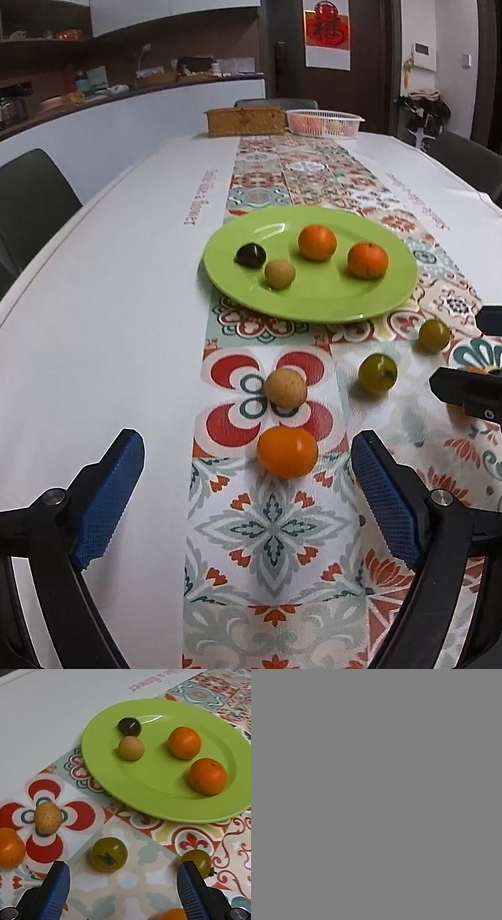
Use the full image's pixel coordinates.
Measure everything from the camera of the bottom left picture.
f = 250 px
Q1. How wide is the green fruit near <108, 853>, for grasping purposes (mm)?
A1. 28 mm.

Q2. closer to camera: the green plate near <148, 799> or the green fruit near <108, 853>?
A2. The green fruit.

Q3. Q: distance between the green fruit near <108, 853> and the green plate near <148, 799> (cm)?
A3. 7.1 cm.

